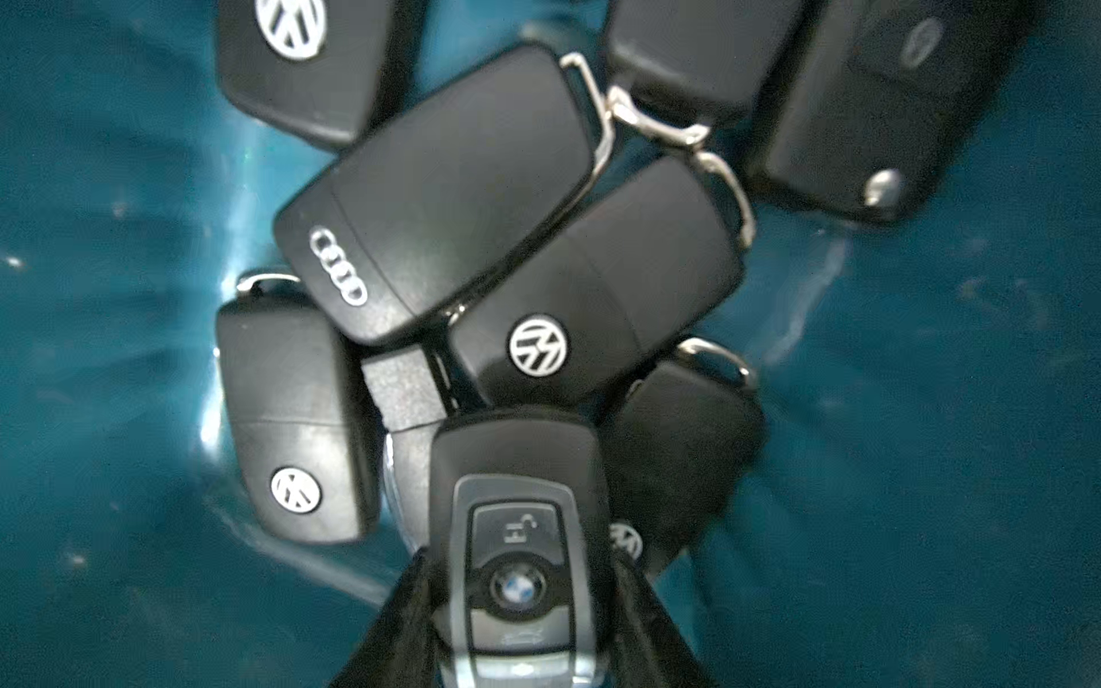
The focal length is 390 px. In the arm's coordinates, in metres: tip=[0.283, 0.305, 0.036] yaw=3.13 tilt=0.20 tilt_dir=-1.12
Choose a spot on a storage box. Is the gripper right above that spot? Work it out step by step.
Storage box: at (120, 237)
Going straight down, the gripper lands at: (538, 556)
Offset right in the image ≈ -0.089 m
Offset up in the image ≈ 0.072 m
Image right, in the arm's axes = (cos(yaw), sin(yaw)) = (cos(3.13), sin(3.13)) = (-1.000, 0.012)
Image up, in the arm's axes = (-sin(yaw), cos(yaw)) = (-0.012, -1.000)
Move = offset right × image right + offset up × image up = -0.089 × (-1.000, 0.012) + 0.072 × (-0.012, -1.000) = (0.088, -0.073) m
Target = tip + move = (0.283, 0.305) + (0.088, -0.073) = (0.371, 0.232) m
Distance to move = √(0.088² + (-0.073)²) = 0.114 m
Lined up (within 0.02 m)? 0.114 ≥ 0.02, so no
